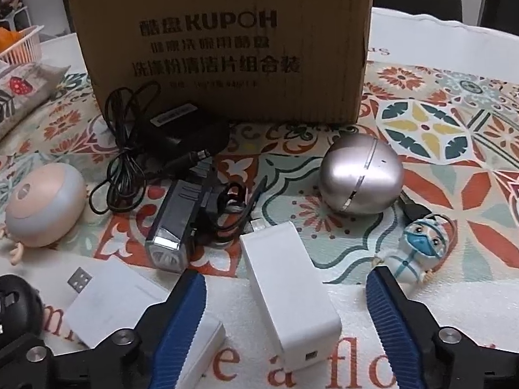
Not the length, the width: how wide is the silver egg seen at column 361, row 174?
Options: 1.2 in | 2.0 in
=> 2.0 in
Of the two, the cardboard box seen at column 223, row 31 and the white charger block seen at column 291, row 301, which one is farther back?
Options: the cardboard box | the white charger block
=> the cardboard box
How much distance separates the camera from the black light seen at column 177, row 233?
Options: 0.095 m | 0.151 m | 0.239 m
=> 0.151 m
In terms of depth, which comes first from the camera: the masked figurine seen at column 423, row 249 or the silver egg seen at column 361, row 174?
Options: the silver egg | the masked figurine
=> the masked figurine
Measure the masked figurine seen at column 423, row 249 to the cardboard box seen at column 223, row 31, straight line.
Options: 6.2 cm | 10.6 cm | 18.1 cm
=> 18.1 cm
